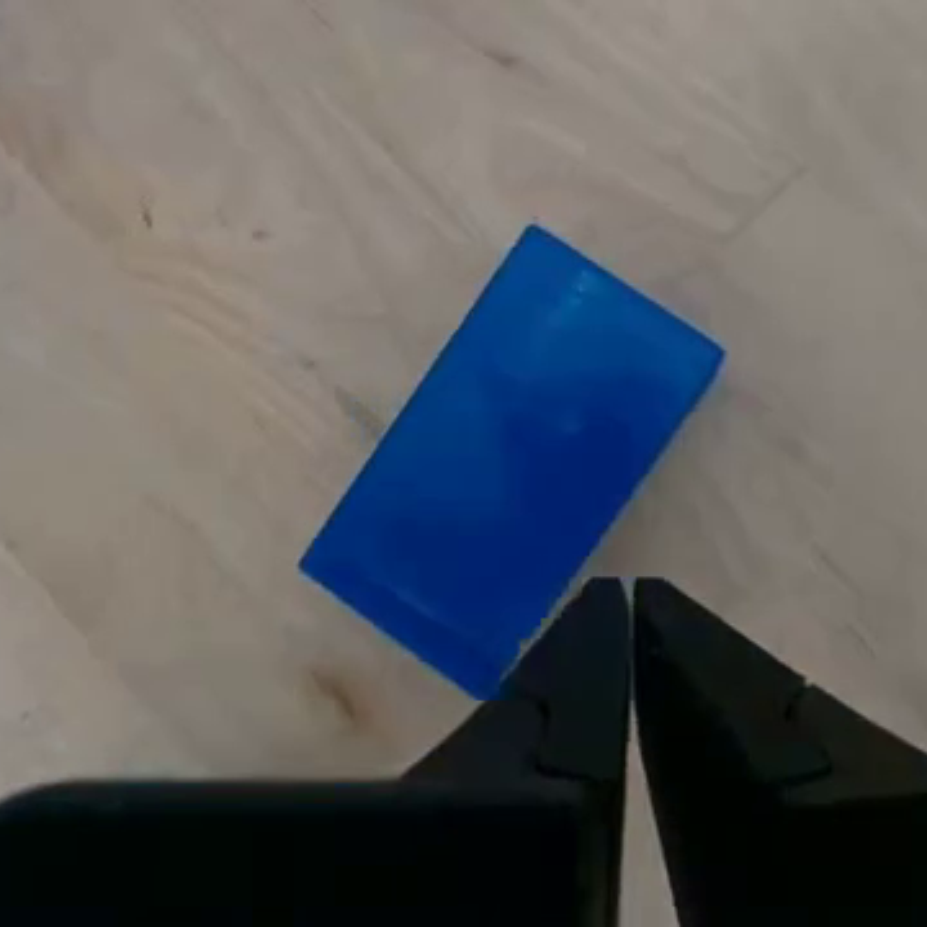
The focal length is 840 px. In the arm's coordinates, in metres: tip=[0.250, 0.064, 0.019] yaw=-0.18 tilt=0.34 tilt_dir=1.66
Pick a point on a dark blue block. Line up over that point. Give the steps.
Dark blue block: pixel (511, 459)
Where the gripper would land: (623, 582)
Gap right in the image ≈ -0.016 m
Gap up in the image ≈ 0.020 m
Image right, in the arm's axes = (cos(yaw), sin(yaw)) = (cos(-0.18), sin(-0.18)) = (0.984, -0.179)
Image up, in the arm's axes = (-sin(yaw), cos(yaw)) = (0.179, 0.984)
Move = gap right * image right + gap up * image up = -0.016 * (0.984, -0.179) + 0.020 * (0.179, 0.984) = (-0.012, 0.023) m
Goal = tip + move = (0.250, 0.064) + (-0.012, 0.023) = (0.238, 0.087) m
Distance to move = sqrt((-0.012)^2 + 0.023^2) = 0.026 m
Lined up before the move (within 0.02 m)? 0.026 >= 0.02, so no
